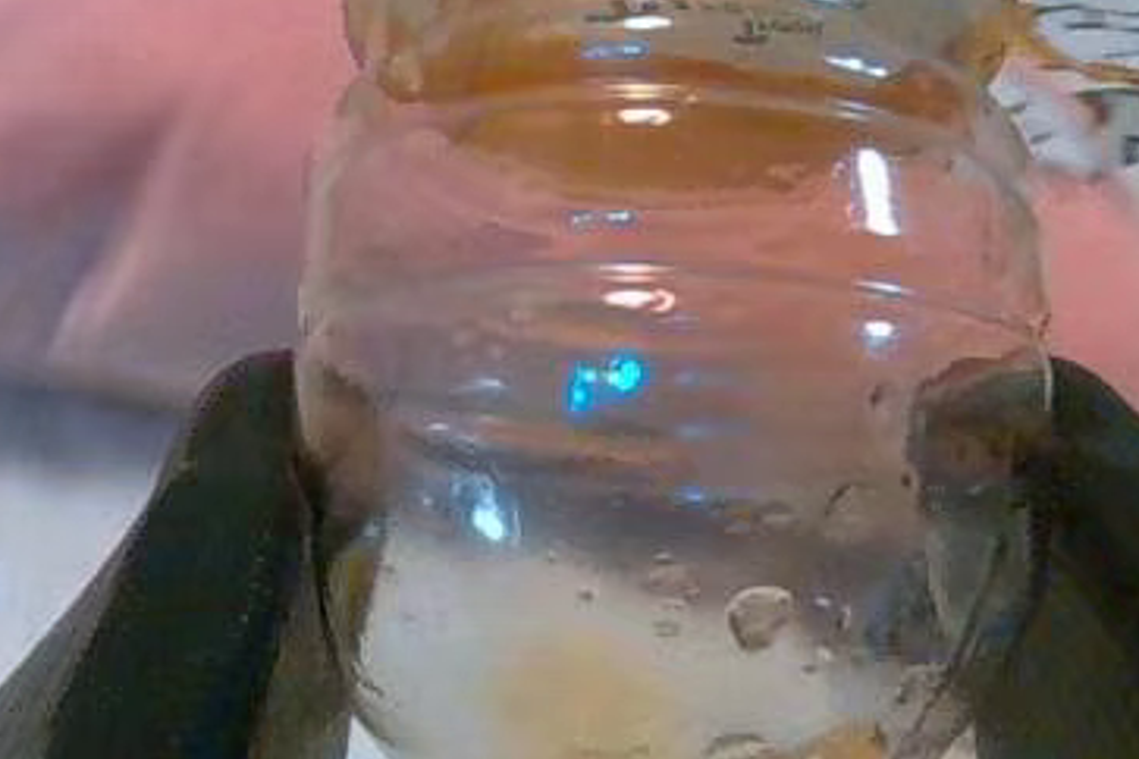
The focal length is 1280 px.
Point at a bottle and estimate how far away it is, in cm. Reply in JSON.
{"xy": [669, 359], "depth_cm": 7.5}
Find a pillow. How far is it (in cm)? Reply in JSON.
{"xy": [42, 145], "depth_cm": 31.3}
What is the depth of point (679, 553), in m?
0.08
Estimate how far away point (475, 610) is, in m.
0.08
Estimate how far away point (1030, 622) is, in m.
0.09
